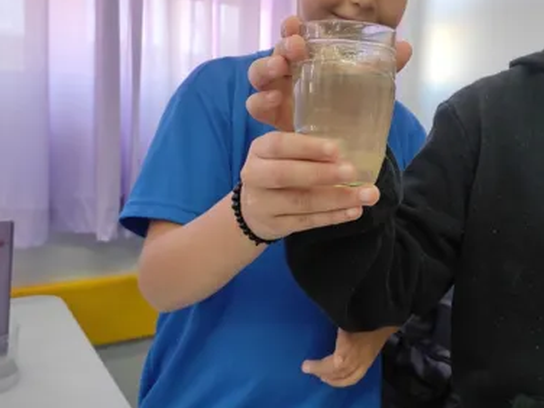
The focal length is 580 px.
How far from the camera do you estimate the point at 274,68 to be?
0.88ft

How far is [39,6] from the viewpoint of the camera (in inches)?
27.1

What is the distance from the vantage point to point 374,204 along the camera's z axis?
276 mm

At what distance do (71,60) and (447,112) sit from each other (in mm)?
491

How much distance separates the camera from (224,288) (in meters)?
0.42

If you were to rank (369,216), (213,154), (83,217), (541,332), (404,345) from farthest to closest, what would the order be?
(83,217) → (404,345) → (213,154) → (541,332) → (369,216)

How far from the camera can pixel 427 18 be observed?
0.43m

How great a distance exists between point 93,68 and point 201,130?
36cm

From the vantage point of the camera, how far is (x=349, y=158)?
9.8 inches

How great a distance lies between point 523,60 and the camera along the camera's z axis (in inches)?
14.5

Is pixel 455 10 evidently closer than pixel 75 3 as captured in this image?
Yes

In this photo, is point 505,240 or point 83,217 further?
point 83,217

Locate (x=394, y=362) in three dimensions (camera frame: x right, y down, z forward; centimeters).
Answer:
(14, 18, 65)

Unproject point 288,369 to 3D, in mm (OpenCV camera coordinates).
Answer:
(12, 117, 422)

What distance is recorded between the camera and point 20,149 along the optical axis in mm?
727

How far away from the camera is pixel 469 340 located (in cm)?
37

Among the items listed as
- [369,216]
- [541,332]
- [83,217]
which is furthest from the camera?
[83,217]

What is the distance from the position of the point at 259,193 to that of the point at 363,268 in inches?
2.7

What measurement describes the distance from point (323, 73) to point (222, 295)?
0.21 m

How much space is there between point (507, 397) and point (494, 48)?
9.5 inches

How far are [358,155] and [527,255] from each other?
0.50 ft

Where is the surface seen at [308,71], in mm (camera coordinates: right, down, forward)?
(16, -59, 258)
